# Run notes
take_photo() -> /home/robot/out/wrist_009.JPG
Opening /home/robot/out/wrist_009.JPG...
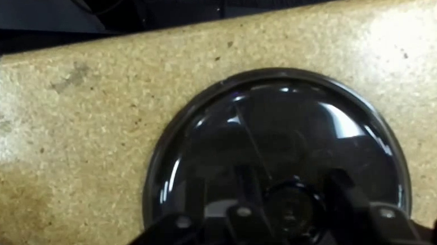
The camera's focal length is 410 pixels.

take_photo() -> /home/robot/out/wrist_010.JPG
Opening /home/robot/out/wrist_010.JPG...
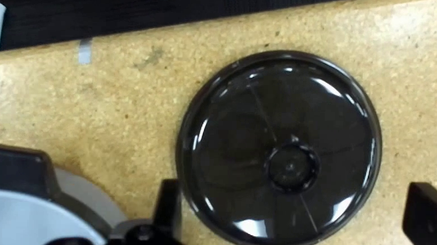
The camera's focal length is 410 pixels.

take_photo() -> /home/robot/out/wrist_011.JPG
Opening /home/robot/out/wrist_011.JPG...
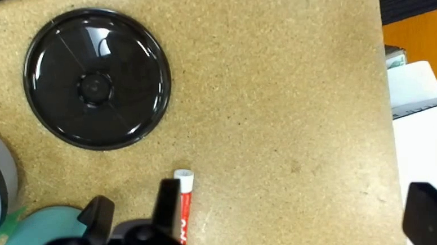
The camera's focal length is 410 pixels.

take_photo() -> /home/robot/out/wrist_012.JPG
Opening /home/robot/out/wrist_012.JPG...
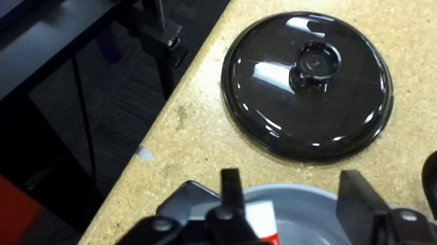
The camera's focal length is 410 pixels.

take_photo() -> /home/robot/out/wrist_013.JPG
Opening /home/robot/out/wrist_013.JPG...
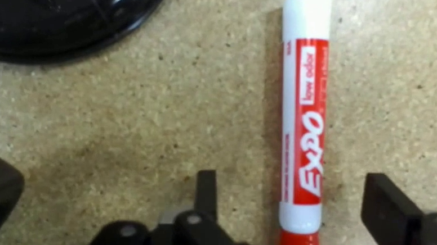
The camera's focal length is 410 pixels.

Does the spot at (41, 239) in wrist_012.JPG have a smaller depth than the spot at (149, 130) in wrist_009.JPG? no
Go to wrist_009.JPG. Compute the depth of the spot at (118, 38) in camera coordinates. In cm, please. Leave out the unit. 19.4
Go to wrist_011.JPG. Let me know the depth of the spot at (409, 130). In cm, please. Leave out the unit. 68.9
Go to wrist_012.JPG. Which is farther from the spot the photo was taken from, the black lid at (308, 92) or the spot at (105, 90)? spot at (105, 90)
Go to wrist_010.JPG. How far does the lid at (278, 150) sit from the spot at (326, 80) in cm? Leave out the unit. 4.9
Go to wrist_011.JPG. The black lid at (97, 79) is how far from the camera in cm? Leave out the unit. 34.3
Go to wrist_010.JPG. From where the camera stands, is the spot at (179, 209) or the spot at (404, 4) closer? spot at (179, 209)
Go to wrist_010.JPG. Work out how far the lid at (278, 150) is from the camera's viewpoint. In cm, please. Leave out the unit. 24.3
